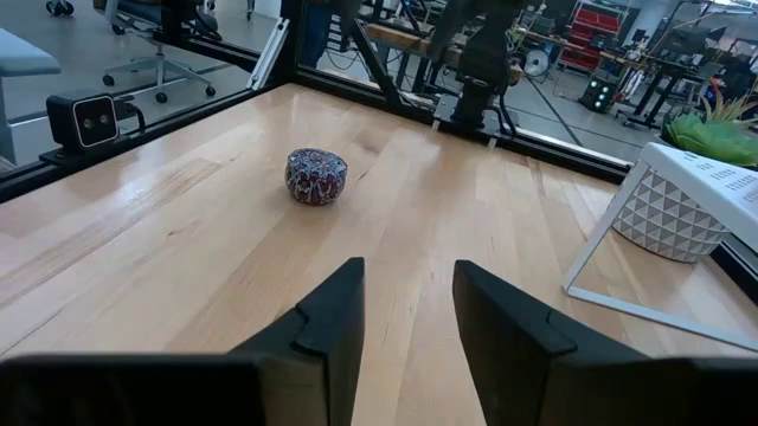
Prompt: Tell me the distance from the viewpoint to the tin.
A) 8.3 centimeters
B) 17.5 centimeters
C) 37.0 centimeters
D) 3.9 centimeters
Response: C

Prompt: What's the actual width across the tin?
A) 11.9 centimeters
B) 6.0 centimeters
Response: B

